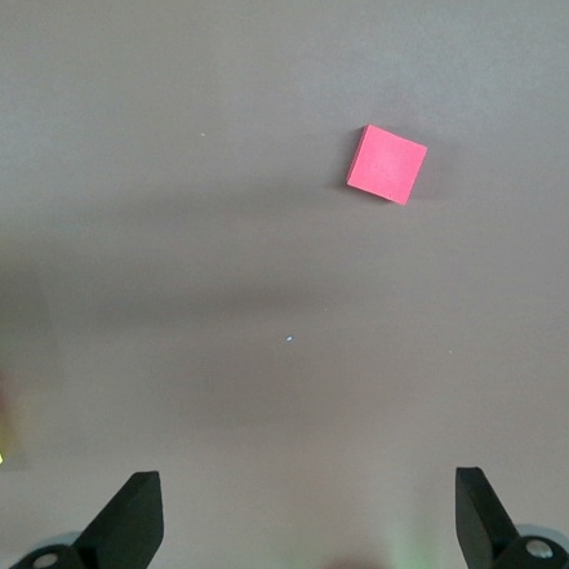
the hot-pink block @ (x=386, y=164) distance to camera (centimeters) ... 48.5
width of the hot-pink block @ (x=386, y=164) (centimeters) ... 6.2
